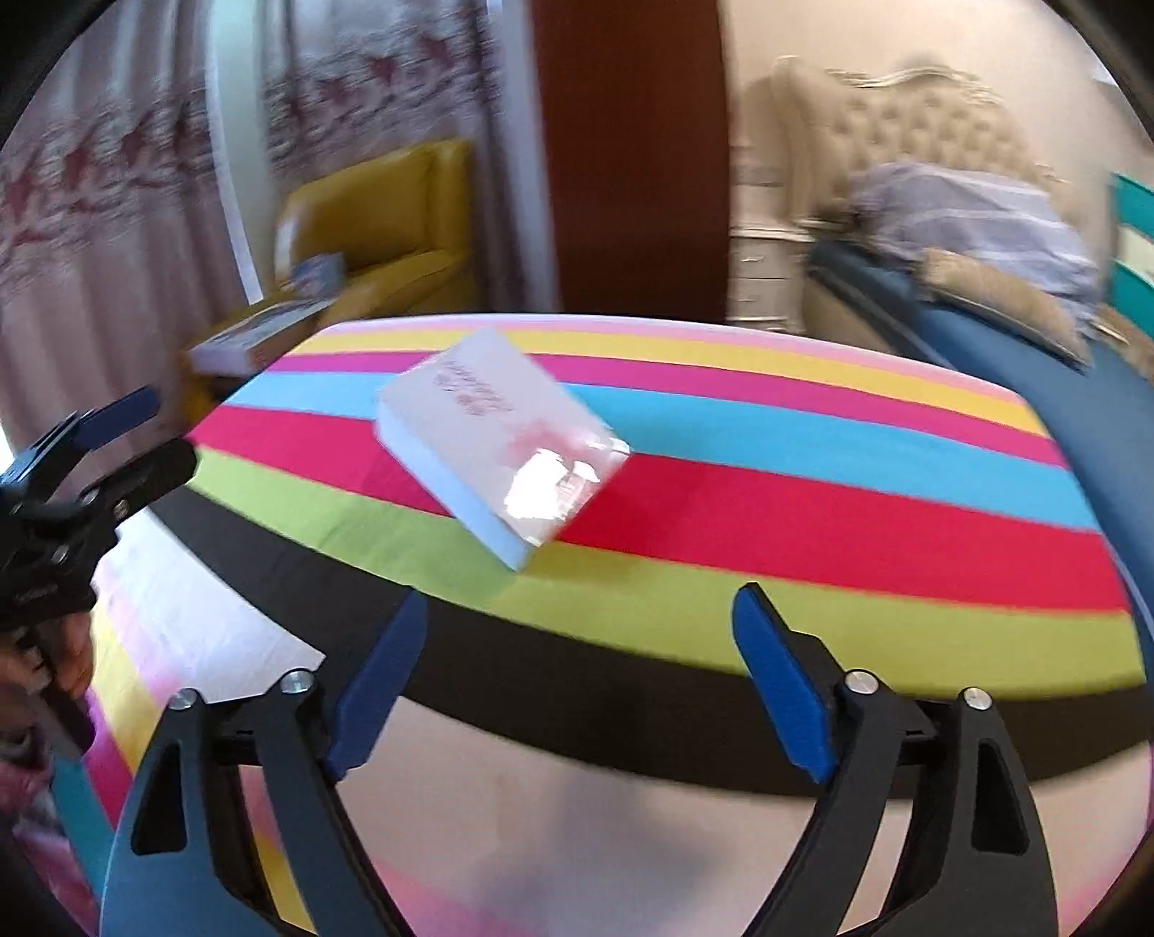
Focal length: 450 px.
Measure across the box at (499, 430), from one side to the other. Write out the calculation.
Real span ≈ 7.1 cm
Edges: (433, 498), (552, 377)
Span in pixels = √((552 − 433)² + (498 − 377)²) = 170 px
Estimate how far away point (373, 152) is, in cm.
127.6
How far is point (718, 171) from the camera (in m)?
0.484
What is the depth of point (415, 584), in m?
0.182
